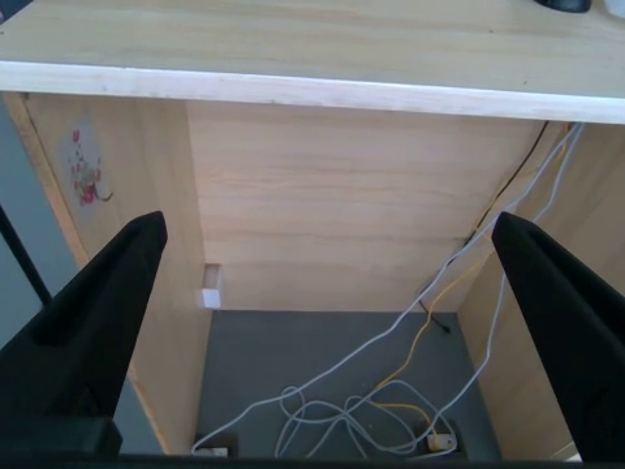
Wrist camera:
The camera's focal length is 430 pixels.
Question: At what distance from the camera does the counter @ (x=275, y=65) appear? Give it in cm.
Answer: 26.0 centimetres

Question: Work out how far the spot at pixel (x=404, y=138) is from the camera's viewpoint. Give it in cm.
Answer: 90.5 centimetres

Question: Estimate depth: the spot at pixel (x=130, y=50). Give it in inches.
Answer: 10.2 inches

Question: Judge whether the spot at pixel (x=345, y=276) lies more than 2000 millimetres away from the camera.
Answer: nope

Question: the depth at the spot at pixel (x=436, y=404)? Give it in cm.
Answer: 116.1 centimetres

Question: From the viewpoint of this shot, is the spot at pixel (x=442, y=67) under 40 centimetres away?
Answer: yep

